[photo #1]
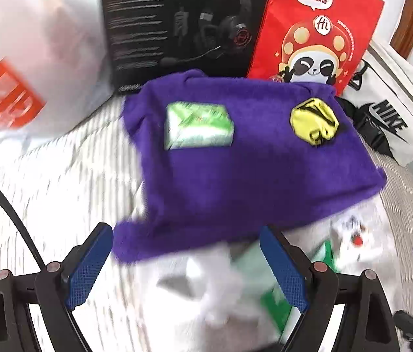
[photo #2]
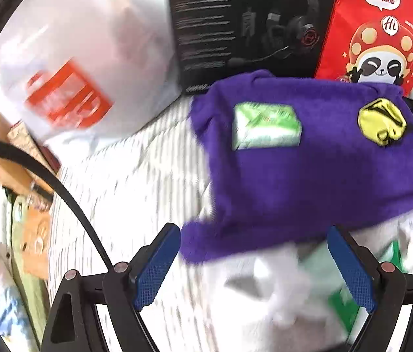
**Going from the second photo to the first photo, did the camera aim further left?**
no

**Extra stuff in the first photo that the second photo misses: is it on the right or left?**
right

